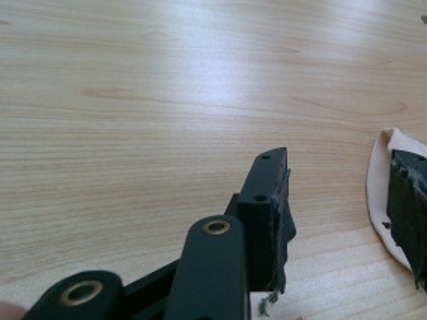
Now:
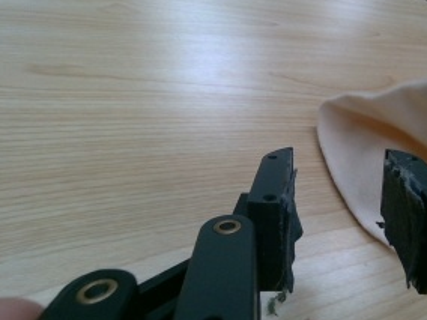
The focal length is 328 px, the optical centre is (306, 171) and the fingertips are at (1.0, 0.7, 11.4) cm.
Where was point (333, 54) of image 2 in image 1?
[349, 80]
